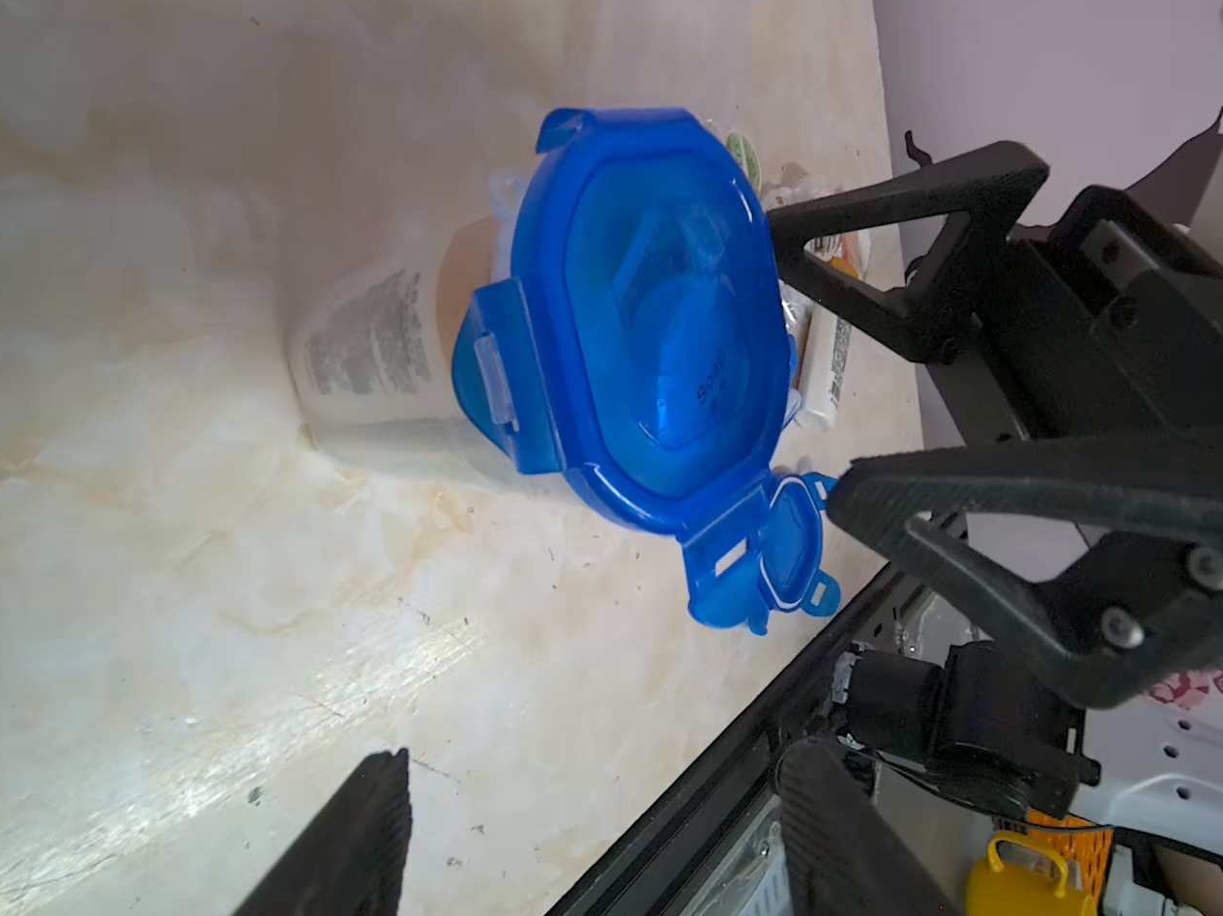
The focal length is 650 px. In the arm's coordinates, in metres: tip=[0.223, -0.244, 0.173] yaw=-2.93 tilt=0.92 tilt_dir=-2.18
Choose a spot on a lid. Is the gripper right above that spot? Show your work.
Lid: pixel (624, 351)
Where the gripper would land: (247, 628)
Offset right in the image ~ 0.024 m
Offset up in the image ~ 0.067 m
Image right, in the arm's axes = (cos(yaw), sin(yaw)) = (cos(-2.93), sin(-2.93)) = (-0.978, -0.210)
Image up, in the arm's axes = (-sin(yaw), cos(yaw)) = (0.210, -0.978)
Move = offset right * image right + offset up * image up = 0.024 * (-0.978, -0.210) + 0.067 * (0.210, -0.978) = (-0.009, -0.071) m
Target = tip + move = (0.223, -0.244) + (-0.009, -0.071) = (0.214, -0.315) m
Length of the move = sqrt((-0.009)**2 + (-0.071)**2) = 0.072 m
Lined up (within 0.02 m)? 0.072 >= 0.02, so no
